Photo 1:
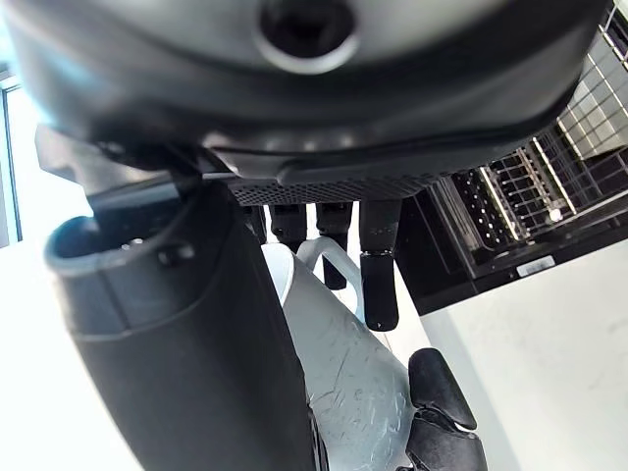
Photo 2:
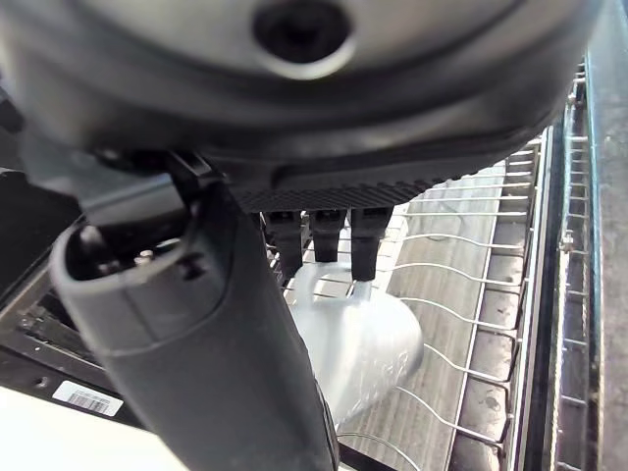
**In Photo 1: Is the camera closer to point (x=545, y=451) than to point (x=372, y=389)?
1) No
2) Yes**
1

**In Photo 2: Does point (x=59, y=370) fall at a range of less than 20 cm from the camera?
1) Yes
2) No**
2

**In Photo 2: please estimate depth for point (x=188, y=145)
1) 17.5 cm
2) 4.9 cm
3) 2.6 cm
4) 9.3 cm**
2

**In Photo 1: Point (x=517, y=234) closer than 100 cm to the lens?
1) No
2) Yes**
2

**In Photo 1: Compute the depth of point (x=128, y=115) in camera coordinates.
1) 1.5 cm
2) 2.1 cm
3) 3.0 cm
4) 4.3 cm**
4

